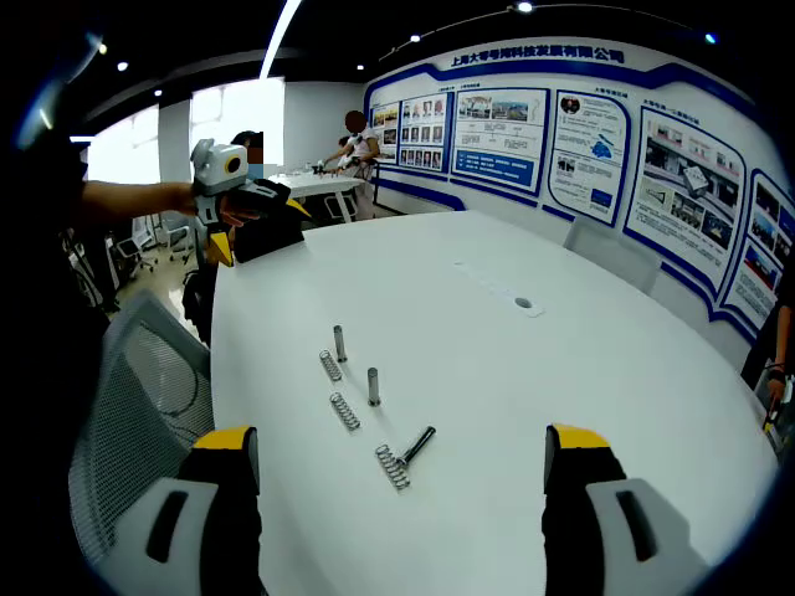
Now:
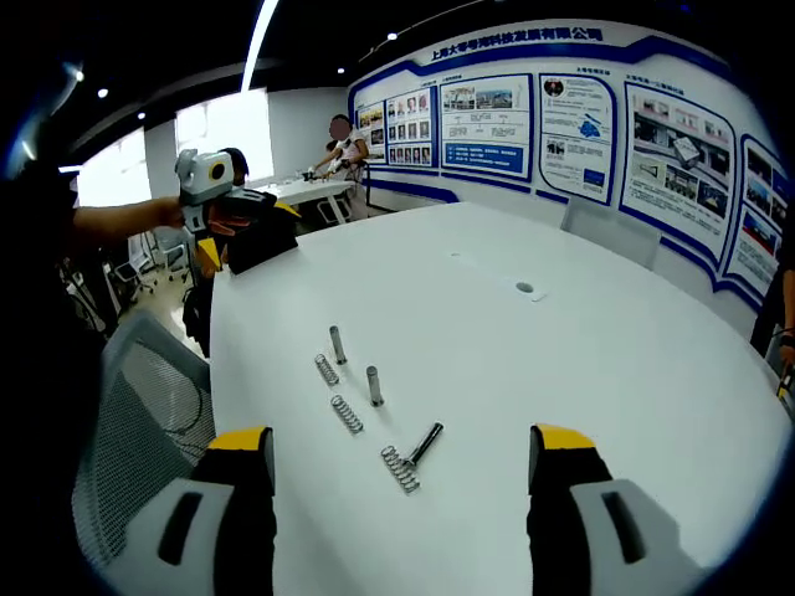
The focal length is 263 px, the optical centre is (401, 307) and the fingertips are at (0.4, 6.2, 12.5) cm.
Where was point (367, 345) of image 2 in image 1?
[367, 346]
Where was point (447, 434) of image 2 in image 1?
[439, 438]
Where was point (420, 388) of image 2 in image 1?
[416, 391]
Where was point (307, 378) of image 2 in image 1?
[307, 373]
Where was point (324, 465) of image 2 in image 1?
[320, 459]
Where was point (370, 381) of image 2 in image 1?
[370, 382]
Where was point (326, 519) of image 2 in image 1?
[319, 512]
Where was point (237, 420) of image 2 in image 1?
[235, 411]
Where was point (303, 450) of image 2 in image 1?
[301, 443]
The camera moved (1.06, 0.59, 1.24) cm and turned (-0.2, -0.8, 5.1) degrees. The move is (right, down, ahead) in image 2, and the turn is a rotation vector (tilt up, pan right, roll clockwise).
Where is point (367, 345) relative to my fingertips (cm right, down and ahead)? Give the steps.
In image 1: (367, 346)
Lens distortion: small
Corrected for the turn = (367, 346) rotated by (0.2, 0.8, -5.1) degrees = (374, 348)
Disparity in x = 374 - 367 = 7 px, too small to triangulate
Depth by eye: about 38.3 cm
Right of the camera: about -5.2 cm
Down from the camera: about 5.7 cm
From the fingertips = (right, down, depth) - fingertips = (-5.2, 5.7, 38.3) - (0.4, 6.2, 12.5) = (-5.6, -0.5, 25.8) cm
Would closing now pinch that exact spot? no
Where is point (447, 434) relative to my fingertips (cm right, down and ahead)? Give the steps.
In image 1: (439, 438)
Lens distortion: small
Corrected for the turn = (439, 438) rotated by (0.2, 0.8, -5.1) degrees = (454, 433)
Disparity in x = 454 - 447 = 7 px, too small to triangulate
Depth by eye: about 25.7 cm
Right of the camera: about 4.9 cm
Down from the camera: about 13.8 cm
From the fingertips = (right, down, depth) - fingertips = (4.9, 13.8, 25.7) - (0.4, 6.2, 12.5) = (4.5, 7.6, 13.2) cm
Would closing now pinch that exact spot? no
